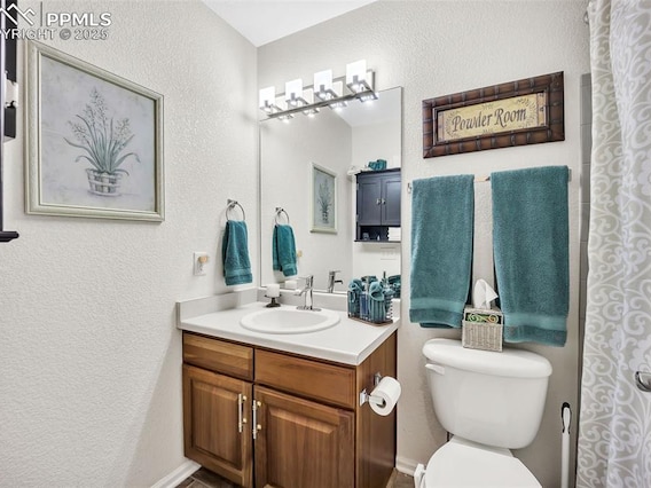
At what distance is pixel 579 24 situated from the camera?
1.21 metres

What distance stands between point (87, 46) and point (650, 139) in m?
1.89

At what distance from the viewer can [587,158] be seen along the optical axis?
1.19m

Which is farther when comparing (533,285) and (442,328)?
(442,328)

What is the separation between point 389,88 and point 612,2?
2.88 feet

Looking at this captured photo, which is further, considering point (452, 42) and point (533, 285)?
point (452, 42)

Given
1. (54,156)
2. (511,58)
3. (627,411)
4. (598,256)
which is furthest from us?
(511,58)

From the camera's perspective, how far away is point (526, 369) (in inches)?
44.0

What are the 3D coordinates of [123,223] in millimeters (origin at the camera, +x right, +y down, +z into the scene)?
(-870, -87, 1322)

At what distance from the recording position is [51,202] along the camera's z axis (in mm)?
1111

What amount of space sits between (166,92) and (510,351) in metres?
1.99

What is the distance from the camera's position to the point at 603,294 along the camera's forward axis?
945 millimetres

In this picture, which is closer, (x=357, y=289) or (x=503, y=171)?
(x=503, y=171)

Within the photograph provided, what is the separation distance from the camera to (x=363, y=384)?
1.15m

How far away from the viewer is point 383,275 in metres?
1.62

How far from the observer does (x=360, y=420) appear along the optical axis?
1.11m

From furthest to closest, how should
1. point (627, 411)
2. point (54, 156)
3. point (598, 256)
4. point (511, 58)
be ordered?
point (511, 58)
point (54, 156)
point (598, 256)
point (627, 411)

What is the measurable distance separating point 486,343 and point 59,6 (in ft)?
6.91

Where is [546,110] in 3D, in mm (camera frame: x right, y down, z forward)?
(945, -571, 1251)

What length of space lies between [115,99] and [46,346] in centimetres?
100

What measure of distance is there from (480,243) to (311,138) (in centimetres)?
114

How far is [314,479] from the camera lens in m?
1.18

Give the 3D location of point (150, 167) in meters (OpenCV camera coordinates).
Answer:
(-0.81, -0.35, 1.42)
